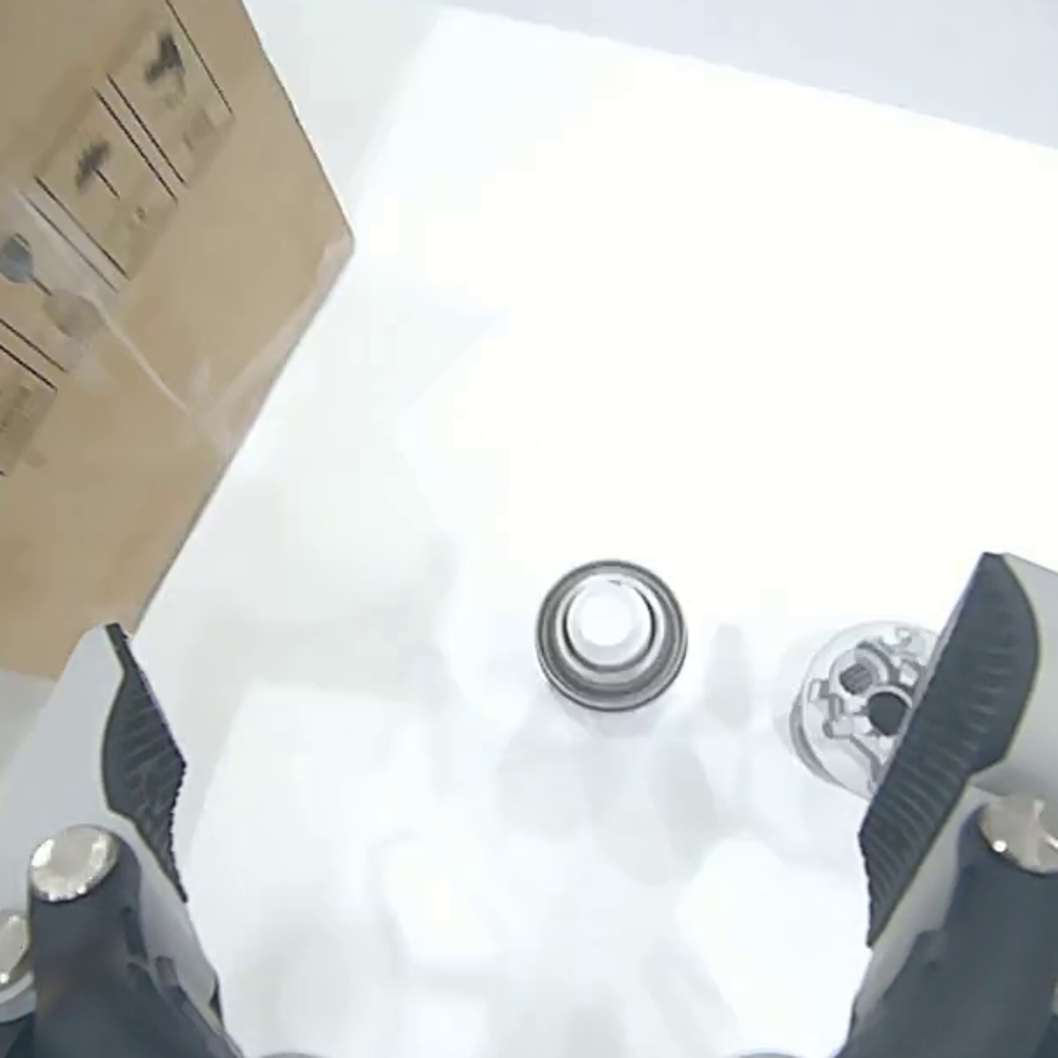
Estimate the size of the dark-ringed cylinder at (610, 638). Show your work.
True size ≈ 4.3 cm
Edge pixels: (610, 562), (610, 713)
Apparent size = 713 − 562 = 151 px
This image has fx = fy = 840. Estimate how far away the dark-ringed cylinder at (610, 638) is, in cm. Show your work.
Depth = focal length × true size ÷ apparent size = 840 × 4.3 ÷ 151 = 23.9 cm
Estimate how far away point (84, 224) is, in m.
0.246
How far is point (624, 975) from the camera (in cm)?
29.7
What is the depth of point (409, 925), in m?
0.309
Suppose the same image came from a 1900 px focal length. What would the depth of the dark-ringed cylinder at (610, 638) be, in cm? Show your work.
Depth = focal length × true size ÷ apparent size = 1900 × 4.3 ÷ 151 = 54.1 cm
